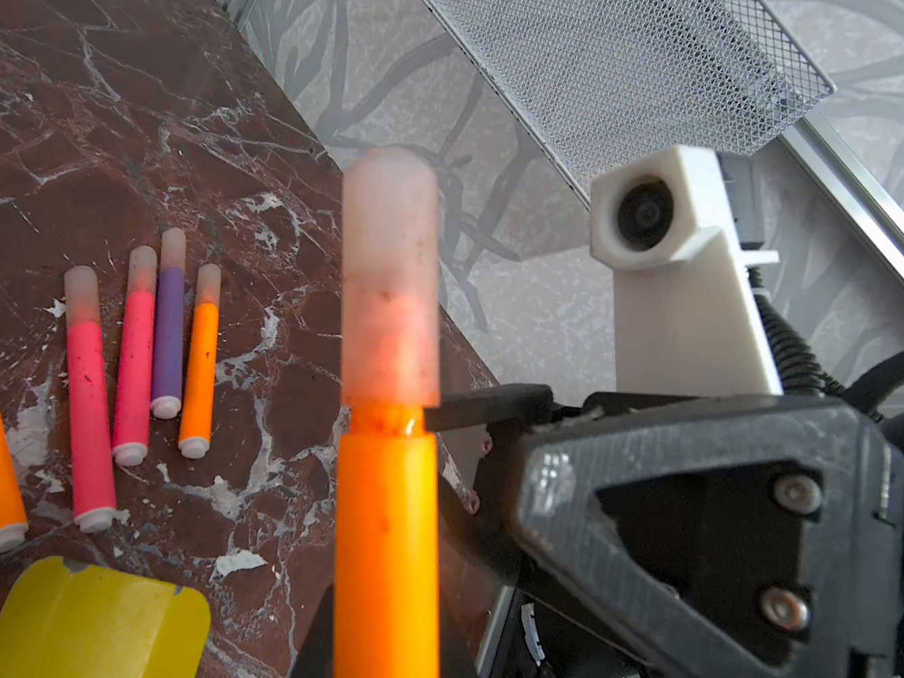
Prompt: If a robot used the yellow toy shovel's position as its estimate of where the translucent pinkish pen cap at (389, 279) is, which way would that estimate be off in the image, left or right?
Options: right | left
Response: left

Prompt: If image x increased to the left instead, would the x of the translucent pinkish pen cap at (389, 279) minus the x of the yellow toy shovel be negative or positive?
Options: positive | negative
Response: negative

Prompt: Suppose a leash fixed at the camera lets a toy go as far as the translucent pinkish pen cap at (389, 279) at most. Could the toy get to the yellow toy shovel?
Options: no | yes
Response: no

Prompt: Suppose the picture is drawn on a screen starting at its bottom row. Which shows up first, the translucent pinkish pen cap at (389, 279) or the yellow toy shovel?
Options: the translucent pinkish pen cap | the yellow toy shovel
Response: the yellow toy shovel

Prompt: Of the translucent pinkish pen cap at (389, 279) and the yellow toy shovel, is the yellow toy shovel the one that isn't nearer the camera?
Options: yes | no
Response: yes

